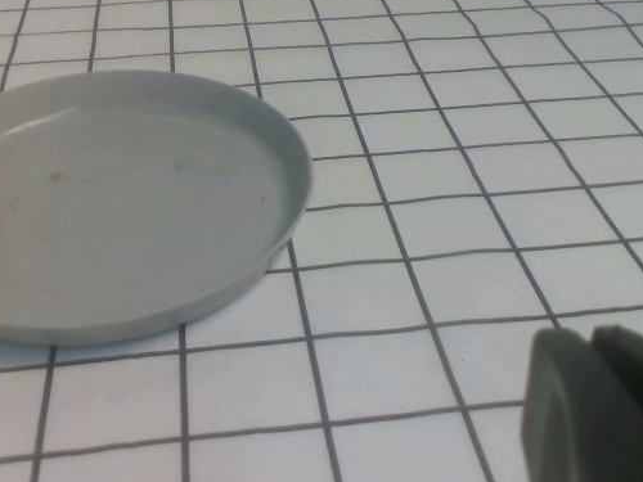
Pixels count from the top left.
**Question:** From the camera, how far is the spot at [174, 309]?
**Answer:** about 296 millimeters

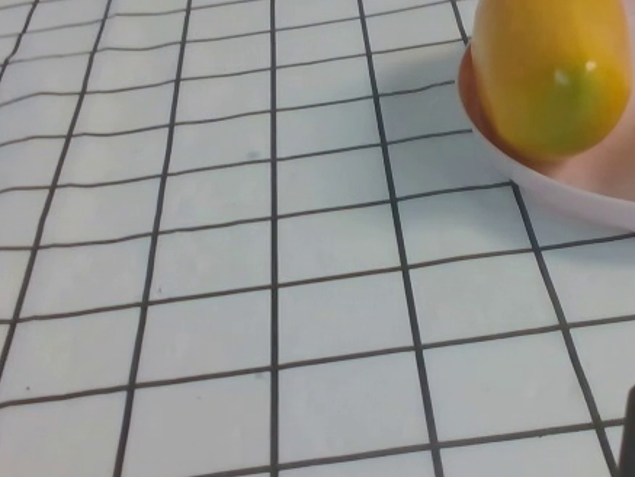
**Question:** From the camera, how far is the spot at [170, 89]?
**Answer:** about 465 millimeters

